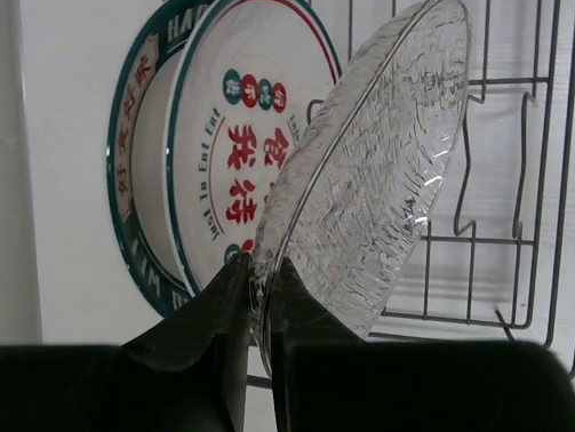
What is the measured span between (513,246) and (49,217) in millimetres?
426

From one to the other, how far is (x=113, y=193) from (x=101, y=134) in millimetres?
255

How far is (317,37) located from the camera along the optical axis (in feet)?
0.95

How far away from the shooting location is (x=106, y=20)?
1.300 feet

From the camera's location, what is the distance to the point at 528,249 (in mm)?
329

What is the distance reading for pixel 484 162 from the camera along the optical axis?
1.079 ft

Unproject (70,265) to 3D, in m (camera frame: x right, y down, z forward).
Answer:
(-0.222, 0.051, 0.449)

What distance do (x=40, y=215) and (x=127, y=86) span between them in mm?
319

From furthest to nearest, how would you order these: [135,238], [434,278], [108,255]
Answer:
[108,255]
[434,278]
[135,238]

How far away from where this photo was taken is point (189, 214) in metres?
0.21

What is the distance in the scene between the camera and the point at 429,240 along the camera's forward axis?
1.130 feet

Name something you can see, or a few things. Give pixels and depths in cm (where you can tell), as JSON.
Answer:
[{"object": "clear plate", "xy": [366, 164]}, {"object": "red-marked plate", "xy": [240, 152], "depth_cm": 25.0}, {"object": "dark-rimmed plate", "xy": [132, 164], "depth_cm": 20.8}]

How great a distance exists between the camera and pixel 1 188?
46.5 cm

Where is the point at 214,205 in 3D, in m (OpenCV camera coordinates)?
(-0.038, -0.006, 0.233)

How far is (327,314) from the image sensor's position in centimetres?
9.2

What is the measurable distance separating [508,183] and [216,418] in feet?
1.04

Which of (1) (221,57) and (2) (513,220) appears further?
(2) (513,220)

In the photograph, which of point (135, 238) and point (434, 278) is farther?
point (434, 278)
